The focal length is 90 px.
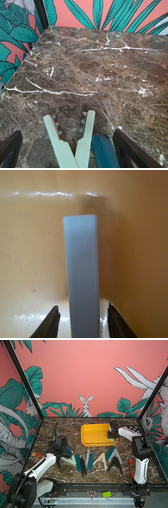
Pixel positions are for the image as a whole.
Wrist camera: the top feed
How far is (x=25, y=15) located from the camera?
35.0 cm

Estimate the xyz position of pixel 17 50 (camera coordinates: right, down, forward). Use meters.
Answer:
(-0.275, -0.131, 0.344)

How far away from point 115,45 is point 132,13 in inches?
5.27

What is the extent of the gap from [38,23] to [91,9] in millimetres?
261

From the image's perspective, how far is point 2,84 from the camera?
308mm

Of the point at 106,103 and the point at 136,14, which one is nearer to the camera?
the point at 106,103

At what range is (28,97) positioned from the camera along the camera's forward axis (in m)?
0.26

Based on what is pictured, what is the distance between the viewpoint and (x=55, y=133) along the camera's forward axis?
193 millimetres

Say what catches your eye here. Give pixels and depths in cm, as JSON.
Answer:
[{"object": "mint V-shaped pliers", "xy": [65, 146], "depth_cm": 18.4}]

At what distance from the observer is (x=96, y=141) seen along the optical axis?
0.19 meters

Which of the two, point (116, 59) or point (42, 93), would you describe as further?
point (116, 59)

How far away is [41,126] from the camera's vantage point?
221 mm

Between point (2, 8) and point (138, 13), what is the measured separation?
474mm

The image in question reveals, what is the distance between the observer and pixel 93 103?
259 millimetres

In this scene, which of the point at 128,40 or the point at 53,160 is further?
the point at 128,40

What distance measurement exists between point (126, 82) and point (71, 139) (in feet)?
0.67

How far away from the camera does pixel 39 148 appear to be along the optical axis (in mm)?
199

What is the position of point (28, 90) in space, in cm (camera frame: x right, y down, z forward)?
(-17.1, 2.0, 26.7)
